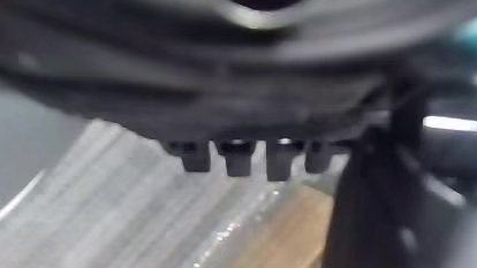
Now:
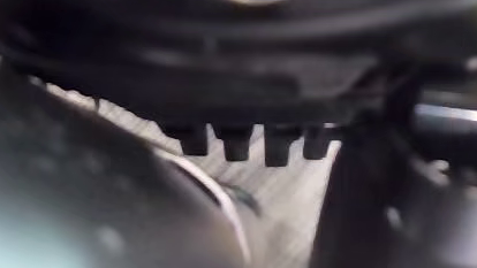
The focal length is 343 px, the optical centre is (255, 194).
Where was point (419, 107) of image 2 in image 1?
moved
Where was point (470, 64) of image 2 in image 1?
moved
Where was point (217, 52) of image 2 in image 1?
on the gripper
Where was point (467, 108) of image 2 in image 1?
moved
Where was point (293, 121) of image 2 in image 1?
on the gripper
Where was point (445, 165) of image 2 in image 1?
moved
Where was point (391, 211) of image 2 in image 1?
on the gripper
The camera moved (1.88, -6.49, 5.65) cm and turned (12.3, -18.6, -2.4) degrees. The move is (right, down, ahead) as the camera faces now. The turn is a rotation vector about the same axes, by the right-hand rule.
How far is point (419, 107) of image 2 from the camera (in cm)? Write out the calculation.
Same point in image 1: it moved, so can't triangulate
Estimated depth ≈ 5.0 cm
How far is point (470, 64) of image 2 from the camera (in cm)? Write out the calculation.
Same point in image 1: it moved, so can't triangulate
Estimated depth ≈ 4.8 cm
